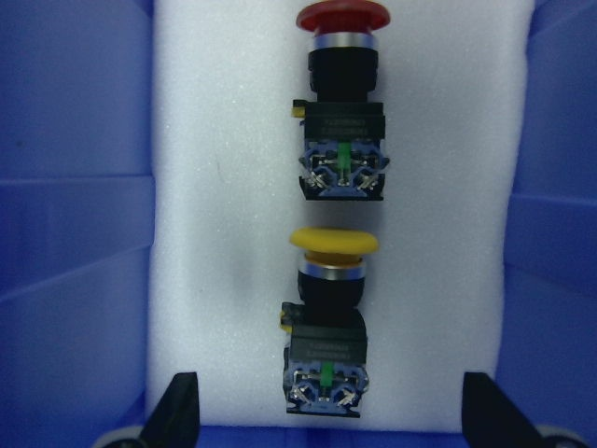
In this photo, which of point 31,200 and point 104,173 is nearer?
point 31,200

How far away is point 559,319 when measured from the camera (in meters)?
0.167

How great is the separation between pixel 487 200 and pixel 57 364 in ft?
0.614

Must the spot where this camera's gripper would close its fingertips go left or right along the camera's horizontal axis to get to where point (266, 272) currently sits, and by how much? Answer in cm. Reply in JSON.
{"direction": "left", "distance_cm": 2.9}

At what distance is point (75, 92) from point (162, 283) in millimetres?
99

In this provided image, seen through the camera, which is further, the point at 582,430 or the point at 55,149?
the point at 582,430

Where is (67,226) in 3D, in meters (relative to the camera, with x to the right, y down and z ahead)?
(-0.075, 0.000, 0.139)

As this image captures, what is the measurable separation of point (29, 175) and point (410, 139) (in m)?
0.153

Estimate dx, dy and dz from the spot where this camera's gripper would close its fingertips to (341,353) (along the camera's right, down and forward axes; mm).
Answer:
(5, -4, 21)

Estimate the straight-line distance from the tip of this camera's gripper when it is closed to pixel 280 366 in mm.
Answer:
60

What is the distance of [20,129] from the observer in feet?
0.382

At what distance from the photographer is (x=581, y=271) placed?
15.3cm

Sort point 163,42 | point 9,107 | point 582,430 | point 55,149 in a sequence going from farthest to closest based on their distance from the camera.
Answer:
1. point 163,42
2. point 582,430
3. point 55,149
4. point 9,107

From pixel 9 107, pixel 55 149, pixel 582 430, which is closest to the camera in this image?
pixel 9 107

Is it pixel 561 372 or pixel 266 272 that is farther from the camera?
pixel 266 272

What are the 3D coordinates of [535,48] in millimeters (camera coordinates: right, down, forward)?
(104, -78, 190)

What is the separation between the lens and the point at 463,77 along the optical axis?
0.199 meters

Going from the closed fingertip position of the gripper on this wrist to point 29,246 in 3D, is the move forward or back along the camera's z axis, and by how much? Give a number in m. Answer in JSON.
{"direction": "back", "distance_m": 0.039}

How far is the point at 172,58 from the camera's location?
0.655 feet

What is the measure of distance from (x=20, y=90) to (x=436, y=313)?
0.614 feet

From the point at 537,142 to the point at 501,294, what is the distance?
0.240ft

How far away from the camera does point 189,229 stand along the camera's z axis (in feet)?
0.682

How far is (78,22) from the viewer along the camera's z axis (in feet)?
0.464

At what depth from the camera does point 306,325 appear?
18.1 centimetres

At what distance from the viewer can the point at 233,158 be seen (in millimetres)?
205

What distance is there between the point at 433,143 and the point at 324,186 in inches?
2.45

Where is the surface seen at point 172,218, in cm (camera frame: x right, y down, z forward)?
(-6.2, -0.3, 20.7)
